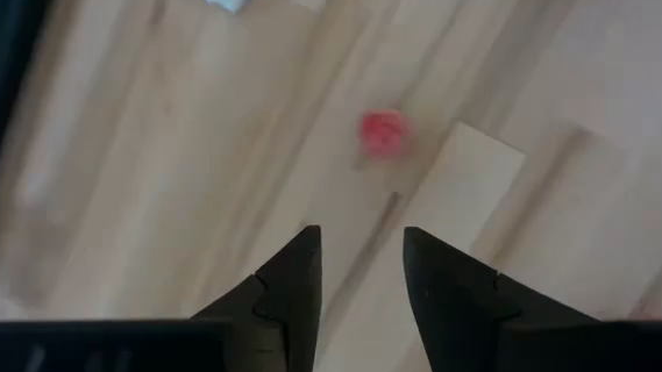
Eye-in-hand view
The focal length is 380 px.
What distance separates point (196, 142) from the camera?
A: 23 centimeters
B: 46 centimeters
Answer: A
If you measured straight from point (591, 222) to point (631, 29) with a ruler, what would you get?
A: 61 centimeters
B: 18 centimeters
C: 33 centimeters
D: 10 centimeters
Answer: D
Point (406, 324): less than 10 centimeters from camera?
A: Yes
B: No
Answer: B
